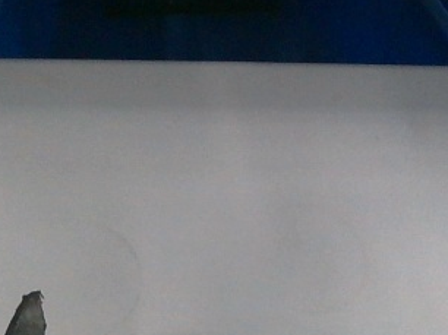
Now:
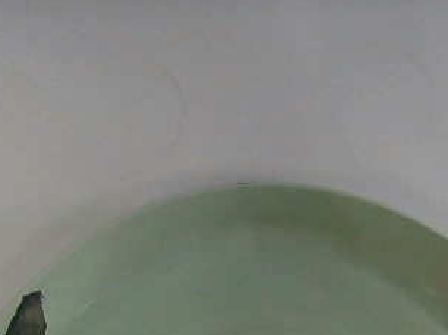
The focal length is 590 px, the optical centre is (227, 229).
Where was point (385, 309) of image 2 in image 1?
out of view
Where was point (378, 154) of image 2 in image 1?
[321, 316]
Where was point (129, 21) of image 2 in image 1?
[89, 189]
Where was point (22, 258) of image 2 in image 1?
out of view
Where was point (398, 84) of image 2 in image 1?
[337, 247]
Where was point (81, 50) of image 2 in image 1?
[43, 219]
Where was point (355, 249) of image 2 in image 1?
out of view
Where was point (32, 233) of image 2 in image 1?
out of view
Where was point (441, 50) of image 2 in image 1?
[373, 214]
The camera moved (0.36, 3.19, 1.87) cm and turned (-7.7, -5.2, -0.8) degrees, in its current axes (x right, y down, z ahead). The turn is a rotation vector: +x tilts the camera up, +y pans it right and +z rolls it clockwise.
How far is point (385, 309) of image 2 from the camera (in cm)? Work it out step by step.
Match in image 1: out of view, so can't triangulate
Estimated depth: about 18.9 cm
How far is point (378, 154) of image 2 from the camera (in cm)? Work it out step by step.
Match in image 1: (321, 316)
Lens distortion: small
Corrected for the turn = (321, 316) rotated by (7.7, 5.2, 0.8) degrees = (375, 239)
Parallax in y = 239 - 154 = 85 px
Pixels from centre = 239 - 229 = 10 px
Depth = (focal length * move down - pixels from centre * move ahead) / parallax = (590 * 3.19 - 10 * 1.87) / 85 = (1882.1 - 18.7) / 85 = 1863.4 / 85 = 21.9 cm
